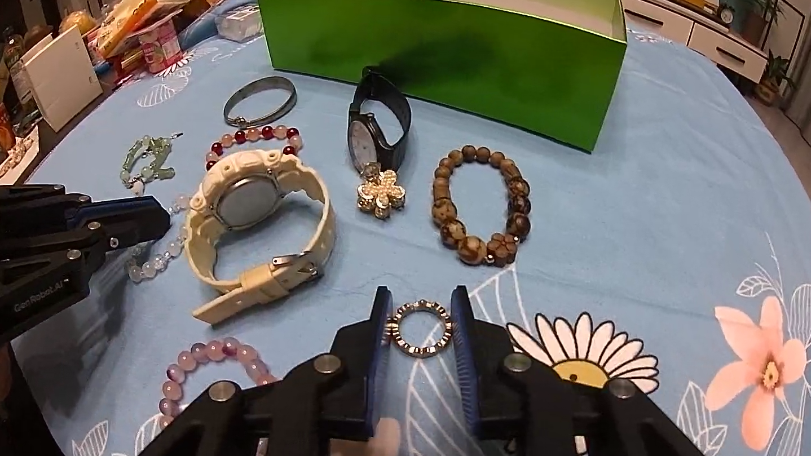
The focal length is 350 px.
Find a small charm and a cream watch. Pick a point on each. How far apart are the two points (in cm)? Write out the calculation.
Small charm: at (378, 192), depth: about 15.7 cm
Cream watch: at (244, 187), depth: about 13.2 cm
Gap in the image plane: about 5.5 cm
Depth gap = 15.7 - 13.2 = 2.5 cm
Straight-line distance = sqrt(gap in the image plane^2 + depth gap^2) = sqrt(5.5^2 + 2.5^2) = 6.0 cm
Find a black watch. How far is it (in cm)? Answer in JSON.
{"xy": [369, 146], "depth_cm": 16.7}
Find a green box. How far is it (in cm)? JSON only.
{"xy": [526, 49], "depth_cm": 17.1}
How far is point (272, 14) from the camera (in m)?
0.233
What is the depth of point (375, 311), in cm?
11.0
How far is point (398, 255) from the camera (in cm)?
14.8
